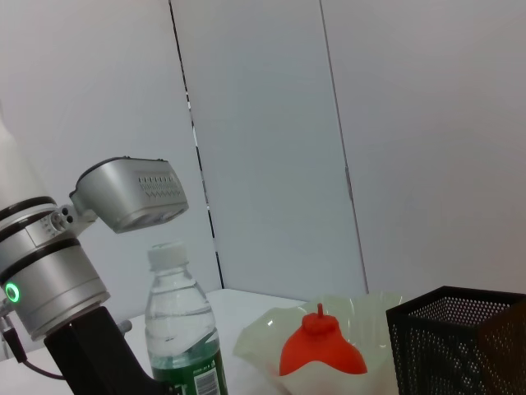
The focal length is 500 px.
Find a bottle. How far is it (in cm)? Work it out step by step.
Location: (182, 332)
Endpoints: (145, 327), (213, 316)
Size in pixels = sqrt((213 - 145)^2 + (327 - 316)^2) = 69 px
Real size: about 5.6 cm
Distance = focal length * real size / size in pixels = 500 * 5.6 / 69 = 40.6 cm
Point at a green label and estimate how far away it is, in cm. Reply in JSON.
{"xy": [203, 378], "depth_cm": 40.8}
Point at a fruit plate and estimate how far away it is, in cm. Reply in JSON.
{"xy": [360, 316], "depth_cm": 60.2}
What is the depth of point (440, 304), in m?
0.395
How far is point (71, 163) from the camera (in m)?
0.878
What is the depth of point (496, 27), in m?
0.509
